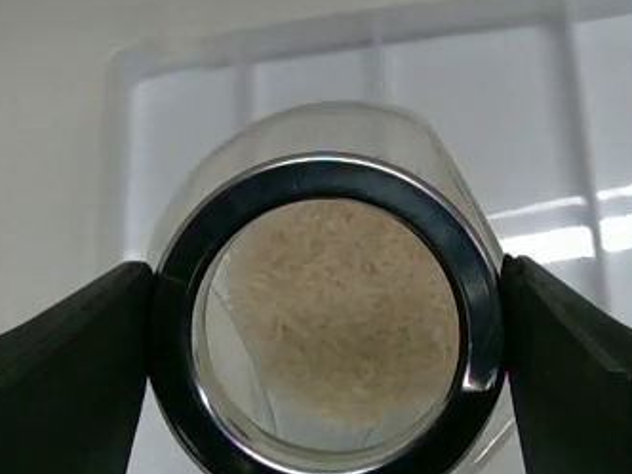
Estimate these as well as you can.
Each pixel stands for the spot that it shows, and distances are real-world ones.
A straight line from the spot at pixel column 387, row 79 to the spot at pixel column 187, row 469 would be 23.6 cm long.
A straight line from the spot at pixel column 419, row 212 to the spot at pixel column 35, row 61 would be 41.5 cm long.
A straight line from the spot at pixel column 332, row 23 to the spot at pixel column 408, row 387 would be 31.1 cm long.
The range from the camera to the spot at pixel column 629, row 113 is 38.2 cm.
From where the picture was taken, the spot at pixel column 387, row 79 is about 42.1 cm away.
